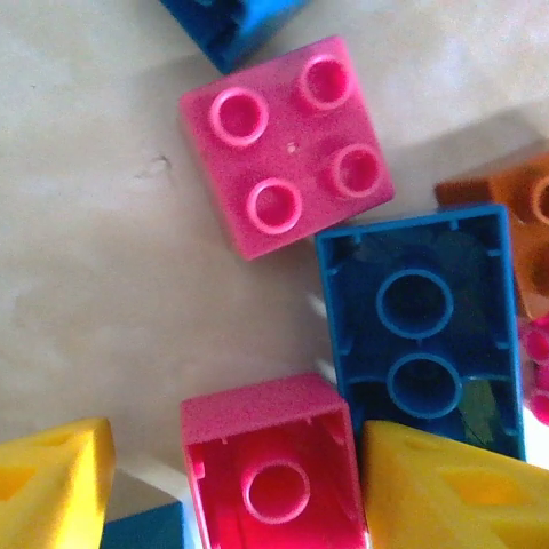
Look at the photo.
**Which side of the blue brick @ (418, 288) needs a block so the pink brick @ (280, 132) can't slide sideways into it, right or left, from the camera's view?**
left

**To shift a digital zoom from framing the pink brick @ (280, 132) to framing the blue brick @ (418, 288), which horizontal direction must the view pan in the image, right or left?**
right

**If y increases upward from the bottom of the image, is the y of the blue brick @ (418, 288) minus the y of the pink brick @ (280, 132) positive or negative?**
negative

